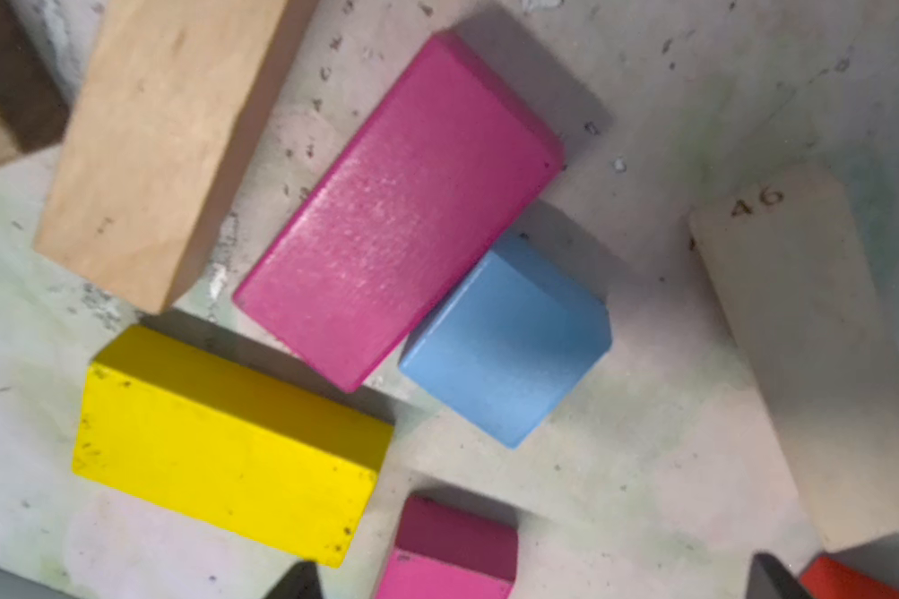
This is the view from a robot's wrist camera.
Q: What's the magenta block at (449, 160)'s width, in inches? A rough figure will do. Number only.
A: 1
